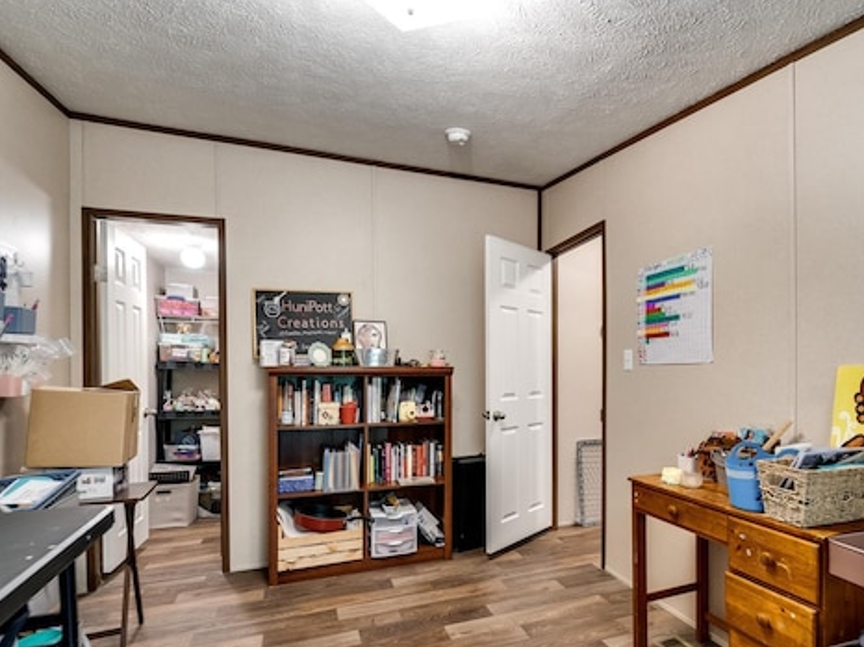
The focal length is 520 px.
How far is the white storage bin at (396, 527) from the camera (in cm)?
321.3
